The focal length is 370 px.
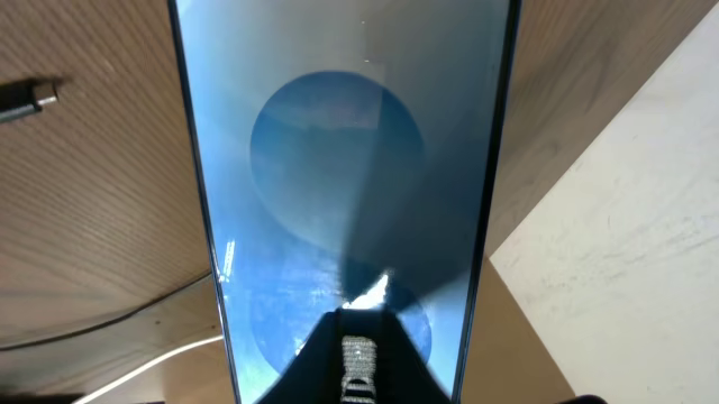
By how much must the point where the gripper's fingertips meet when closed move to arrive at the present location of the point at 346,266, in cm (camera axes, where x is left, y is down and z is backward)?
(0.3, -1.6, -0.6)

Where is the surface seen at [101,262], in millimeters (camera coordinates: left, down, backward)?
(179, 41, -249)

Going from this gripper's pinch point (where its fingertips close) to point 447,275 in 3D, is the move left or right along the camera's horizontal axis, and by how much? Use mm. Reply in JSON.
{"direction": "right", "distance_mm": 25}

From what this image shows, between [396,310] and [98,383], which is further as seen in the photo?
[98,383]

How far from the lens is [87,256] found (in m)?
0.23

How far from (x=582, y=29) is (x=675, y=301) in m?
0.38

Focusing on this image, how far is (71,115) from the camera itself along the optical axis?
0.489 feet

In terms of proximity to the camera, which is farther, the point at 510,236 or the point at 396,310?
the point at 510,236

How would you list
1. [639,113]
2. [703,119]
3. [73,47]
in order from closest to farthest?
1. [73,47]
2. [703,119]
3. [639,113]

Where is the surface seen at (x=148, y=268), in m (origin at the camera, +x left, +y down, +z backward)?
(0.166, 0.052, -0.282)

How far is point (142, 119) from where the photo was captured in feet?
0.54

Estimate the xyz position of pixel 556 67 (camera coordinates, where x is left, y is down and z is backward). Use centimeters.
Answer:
(-14.2, -9.9, -26.5)

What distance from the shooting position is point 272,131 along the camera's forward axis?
0.09 metres

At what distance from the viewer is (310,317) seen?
10.6 cm

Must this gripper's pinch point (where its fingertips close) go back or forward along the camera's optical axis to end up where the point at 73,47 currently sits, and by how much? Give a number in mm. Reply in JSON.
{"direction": "forward", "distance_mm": 33}

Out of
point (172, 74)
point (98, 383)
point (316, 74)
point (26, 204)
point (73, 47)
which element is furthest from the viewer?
point (98, 383)

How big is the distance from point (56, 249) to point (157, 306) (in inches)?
5.94

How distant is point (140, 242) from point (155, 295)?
0.10 m

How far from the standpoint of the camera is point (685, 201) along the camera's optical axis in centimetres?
37.4

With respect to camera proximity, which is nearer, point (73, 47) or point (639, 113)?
point (73, 47)

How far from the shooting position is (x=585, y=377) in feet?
2.28

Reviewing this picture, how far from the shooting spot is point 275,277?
0.10m

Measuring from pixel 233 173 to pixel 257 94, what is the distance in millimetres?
22

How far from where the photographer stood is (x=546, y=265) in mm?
672

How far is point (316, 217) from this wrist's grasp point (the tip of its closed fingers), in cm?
3.2

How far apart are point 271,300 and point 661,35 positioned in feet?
1.19

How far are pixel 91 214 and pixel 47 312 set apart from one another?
0.13 m
